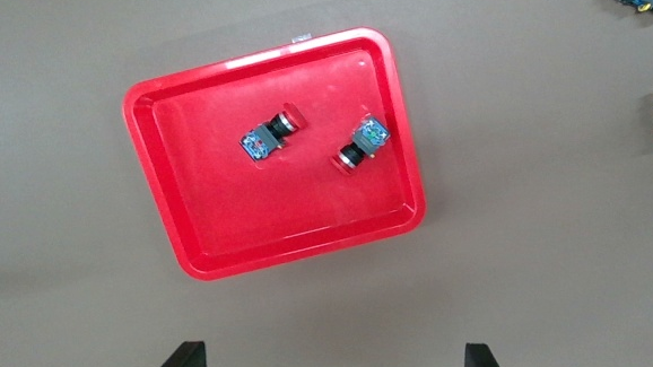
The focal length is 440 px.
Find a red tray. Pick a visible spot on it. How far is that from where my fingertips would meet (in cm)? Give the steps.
Where the fingertips would meet: at (337, 352), depth ≈ 16.4 cm
Red tray: at (237, 215), depth ≈ 58.6 cm
Ahead = object depth − fingertip depth = 58.6 − 16.4 = 42.2 cm
Right of the fingertips ≈ -16.0 cm
Down from the fingertips ≈ -2.4 cm
Total distance = √(ahead² + right² + down²) = √(42.2² + (-16.0)² + (-2.4)²) = 45.2 cm
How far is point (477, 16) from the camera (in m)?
0.542
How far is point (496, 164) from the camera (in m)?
0.588
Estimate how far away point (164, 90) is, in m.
0.524
